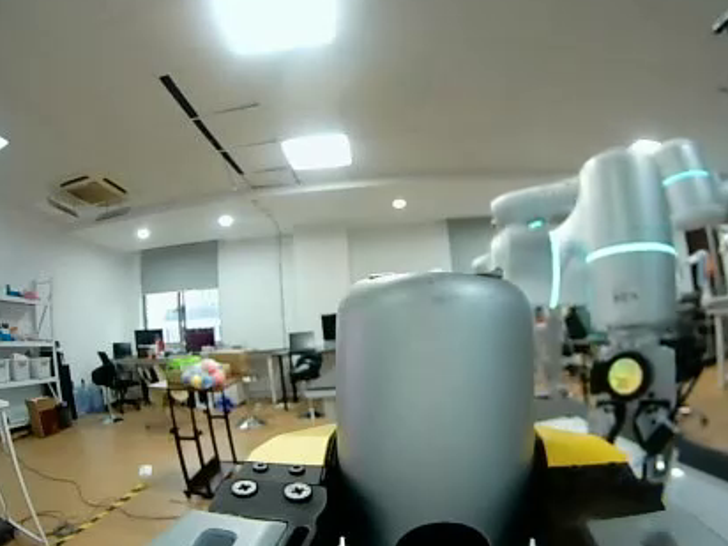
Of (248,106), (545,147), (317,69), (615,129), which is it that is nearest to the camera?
(317,69)

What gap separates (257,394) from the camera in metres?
5.260

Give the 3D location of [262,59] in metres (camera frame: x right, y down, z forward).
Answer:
(-0.703, -1.313, 2.025)

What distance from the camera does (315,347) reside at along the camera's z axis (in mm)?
5100

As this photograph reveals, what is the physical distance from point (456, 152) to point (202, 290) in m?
4.226

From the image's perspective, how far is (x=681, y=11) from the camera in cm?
122.2

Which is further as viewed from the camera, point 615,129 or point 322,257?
point 322,257

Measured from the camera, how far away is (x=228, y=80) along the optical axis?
217.6 cm

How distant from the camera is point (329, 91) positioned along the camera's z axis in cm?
247.8

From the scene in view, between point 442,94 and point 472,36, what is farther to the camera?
point 442,94

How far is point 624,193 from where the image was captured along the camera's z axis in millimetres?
296

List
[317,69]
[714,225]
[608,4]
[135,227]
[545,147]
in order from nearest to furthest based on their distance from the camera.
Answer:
[714,225] → [608,4] → [317,69] → [545,147] → [135,227]

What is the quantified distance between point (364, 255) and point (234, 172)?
2.361 metres

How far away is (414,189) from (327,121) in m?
1.778

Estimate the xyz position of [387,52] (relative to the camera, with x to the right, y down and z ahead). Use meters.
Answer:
(0.089, -1.394, 2.079)

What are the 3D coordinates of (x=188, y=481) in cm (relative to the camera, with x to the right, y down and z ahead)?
(-119.5, 129.3, 193.8)

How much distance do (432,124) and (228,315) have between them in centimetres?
400.7

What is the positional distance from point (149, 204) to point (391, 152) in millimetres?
3097

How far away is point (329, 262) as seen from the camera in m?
5.413

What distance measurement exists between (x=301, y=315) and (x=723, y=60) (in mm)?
5707

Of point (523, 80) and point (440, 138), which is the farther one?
point (440, 138)

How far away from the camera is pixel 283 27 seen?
5.560ft

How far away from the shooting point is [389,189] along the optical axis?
436.9cm
